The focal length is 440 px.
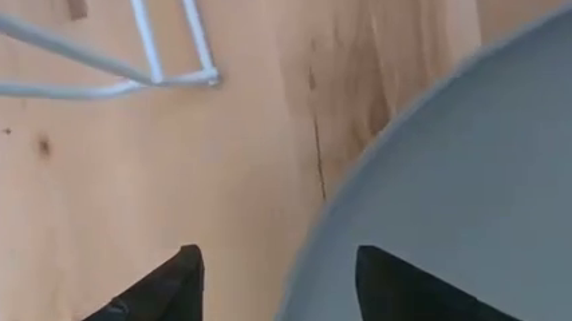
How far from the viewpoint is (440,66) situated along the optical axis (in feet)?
0.653

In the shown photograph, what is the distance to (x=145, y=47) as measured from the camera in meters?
0.213

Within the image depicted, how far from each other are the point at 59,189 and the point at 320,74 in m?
0.145

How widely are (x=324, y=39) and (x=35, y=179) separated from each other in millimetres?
164

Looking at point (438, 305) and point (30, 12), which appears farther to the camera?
point (30, 12)

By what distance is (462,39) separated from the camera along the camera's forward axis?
7.81 inches

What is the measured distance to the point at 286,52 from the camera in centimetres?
20.5

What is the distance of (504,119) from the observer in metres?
0.181

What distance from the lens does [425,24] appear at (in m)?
0.200

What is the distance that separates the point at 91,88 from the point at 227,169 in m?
0.082

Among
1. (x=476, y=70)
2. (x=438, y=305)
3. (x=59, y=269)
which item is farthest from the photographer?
(x=59, y=269)

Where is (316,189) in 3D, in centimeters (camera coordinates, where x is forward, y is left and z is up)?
(20.3, -1.4, -1.4)

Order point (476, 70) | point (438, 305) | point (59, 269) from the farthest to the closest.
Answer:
1. point (59, 269)
2. point (476, 70)
3. point (438, 305)

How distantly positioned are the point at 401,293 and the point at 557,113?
135 mm

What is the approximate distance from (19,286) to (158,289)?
0.195 meters

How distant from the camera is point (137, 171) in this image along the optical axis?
21.3cm

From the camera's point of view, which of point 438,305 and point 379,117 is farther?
point 379,117

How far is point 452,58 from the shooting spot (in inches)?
7.82

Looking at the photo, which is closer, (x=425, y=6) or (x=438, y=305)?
(x=438, y=305)

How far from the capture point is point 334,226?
7.55 inches

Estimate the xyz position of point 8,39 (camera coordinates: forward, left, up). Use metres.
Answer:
(0.221, 0.147, 0.065)

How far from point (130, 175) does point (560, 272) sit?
0.198 metres

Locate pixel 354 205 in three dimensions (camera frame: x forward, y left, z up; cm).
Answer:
(18.9, -2.9, -2.0)
